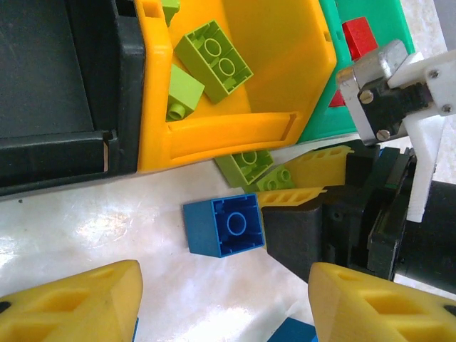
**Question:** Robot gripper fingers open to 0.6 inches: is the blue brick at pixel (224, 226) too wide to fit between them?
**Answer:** yes

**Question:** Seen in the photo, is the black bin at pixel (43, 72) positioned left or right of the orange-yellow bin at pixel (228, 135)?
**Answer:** left

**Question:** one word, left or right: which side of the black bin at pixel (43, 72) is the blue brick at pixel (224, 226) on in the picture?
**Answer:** right

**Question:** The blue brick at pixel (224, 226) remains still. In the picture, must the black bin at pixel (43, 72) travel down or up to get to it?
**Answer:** down

